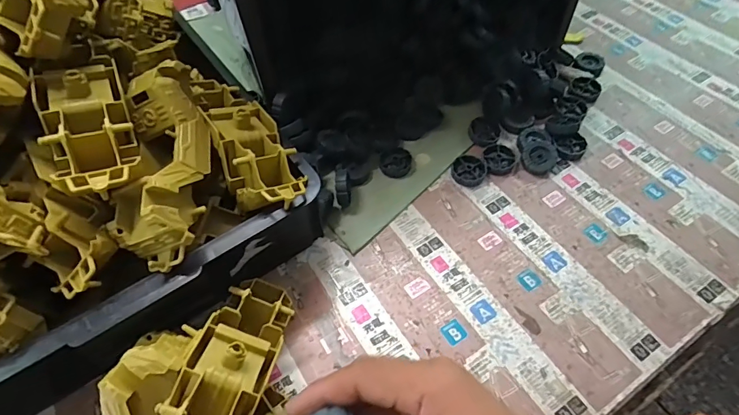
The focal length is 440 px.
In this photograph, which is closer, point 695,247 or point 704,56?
point 695,247

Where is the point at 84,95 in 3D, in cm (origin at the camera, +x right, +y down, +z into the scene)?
(-21.5, -8.4, 32.8)

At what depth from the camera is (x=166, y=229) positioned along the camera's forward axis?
1.018 feet

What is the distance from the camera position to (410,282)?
0.434 meters

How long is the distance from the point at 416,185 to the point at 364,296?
0.147 meters

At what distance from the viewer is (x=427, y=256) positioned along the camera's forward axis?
17.74 inches

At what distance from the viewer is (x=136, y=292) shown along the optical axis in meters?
0.326

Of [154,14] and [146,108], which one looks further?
[154,14]

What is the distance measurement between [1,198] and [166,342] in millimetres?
142

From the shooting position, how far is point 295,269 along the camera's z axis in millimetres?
448

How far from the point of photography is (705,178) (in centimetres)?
47.0

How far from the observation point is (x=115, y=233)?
0.318 metres

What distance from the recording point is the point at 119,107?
1.086 feet

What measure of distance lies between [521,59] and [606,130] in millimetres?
134

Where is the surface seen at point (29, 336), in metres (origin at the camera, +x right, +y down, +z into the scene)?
(-0.250, 0.095, 0.320)

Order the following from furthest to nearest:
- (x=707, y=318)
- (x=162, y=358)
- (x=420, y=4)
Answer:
(x=420, y=4) > (x=707, y=318) > (x=162, y=358)

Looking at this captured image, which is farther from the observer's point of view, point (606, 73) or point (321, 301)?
point (606, 73)

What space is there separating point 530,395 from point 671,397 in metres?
0.837

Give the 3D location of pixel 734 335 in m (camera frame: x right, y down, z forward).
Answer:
(0.857, 0.301, 1.022)

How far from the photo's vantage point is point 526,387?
0.374m

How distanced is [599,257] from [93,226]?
456mm

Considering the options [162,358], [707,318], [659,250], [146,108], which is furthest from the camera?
[659,250]

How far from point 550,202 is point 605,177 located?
7.1cm
